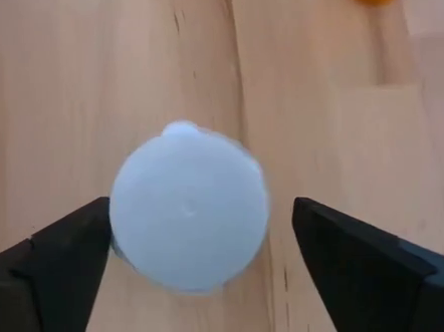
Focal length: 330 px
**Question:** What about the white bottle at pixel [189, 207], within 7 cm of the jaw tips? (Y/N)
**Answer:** Y

